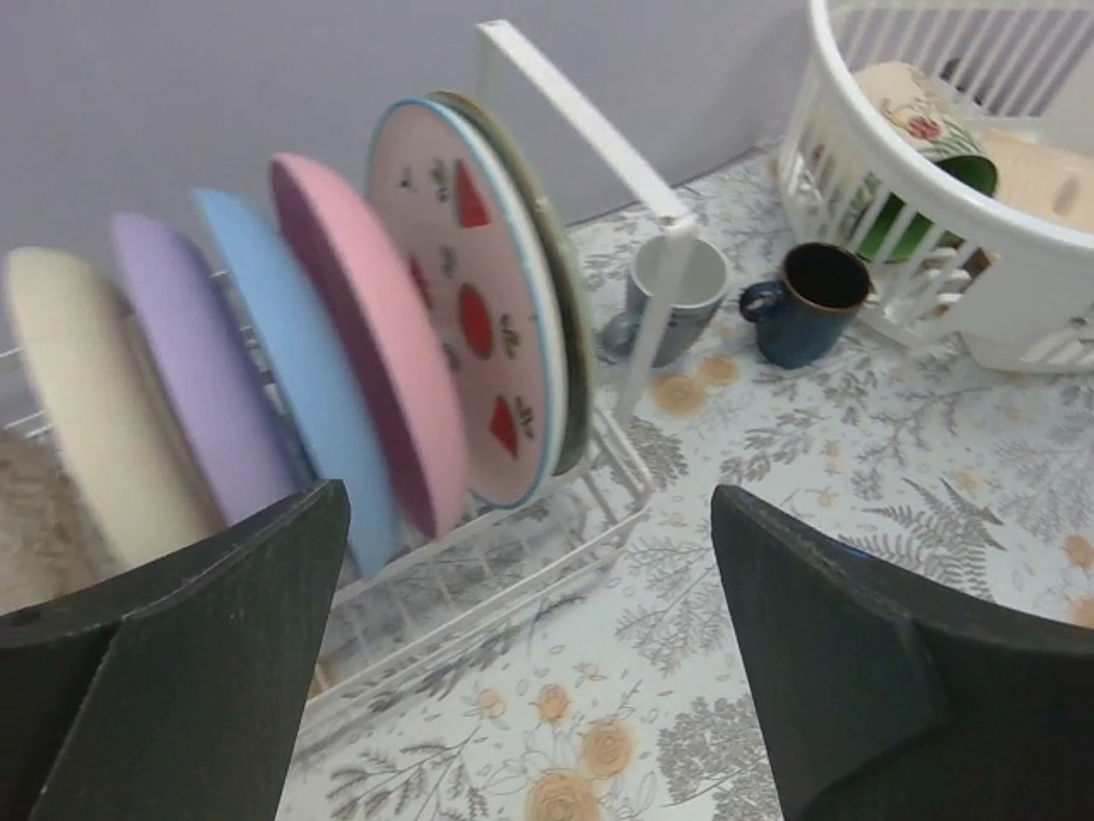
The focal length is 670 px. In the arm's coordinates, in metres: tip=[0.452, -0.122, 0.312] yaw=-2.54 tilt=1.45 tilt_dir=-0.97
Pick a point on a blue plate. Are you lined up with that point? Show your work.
Blue plate: at (317, 383)
Spot straight below the gripper: (512, 714)
Offset right in the image ≈ -0.077 m
Offset up in the image ≈ 0.076 m
Image right, in the arm's axes = (cos(yaw), sin(yaw)) = (cos(-2.54), sin(-2.54)) = (-0.824, -0.566)
Image up, in the arm's axes = (-sin(yaw), cos(yaw)) = (0.566, -0.824)
Move = offset right × image right + offset up × image up = -0.077 × (-0.824, -0.566) + 0.076 × (0.566, -0.824) = (0.106, -0.019) m
Goal = tip + move = (0.452, -0.122) + (0.106, -0.019) = (0.558, -0.141) m
Length of the move = √(0.106² + (-0.019)²) = 0.108 m
Lined up (within 0.02 m)? 0.108 ≥ 0.02, so no
